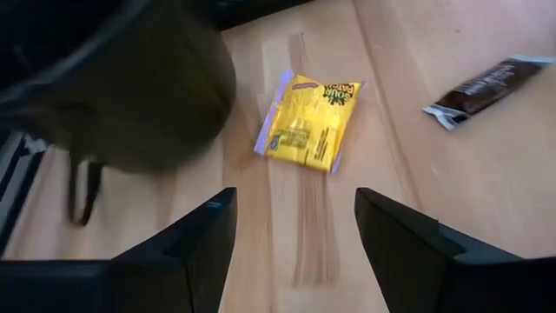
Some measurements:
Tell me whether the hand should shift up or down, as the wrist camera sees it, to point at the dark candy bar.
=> up
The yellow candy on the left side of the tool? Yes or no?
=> no
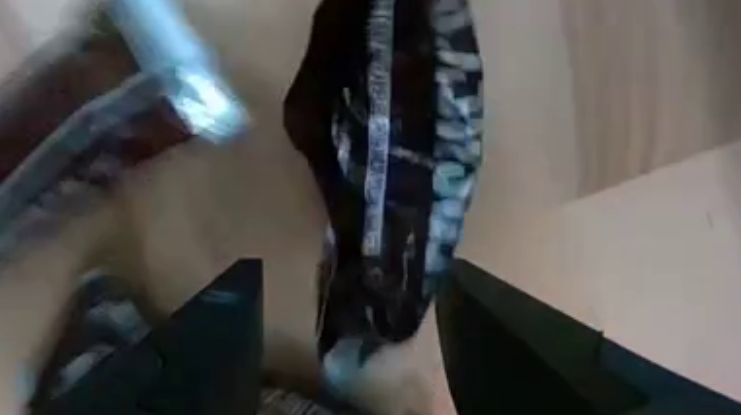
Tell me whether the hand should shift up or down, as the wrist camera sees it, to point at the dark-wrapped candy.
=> up
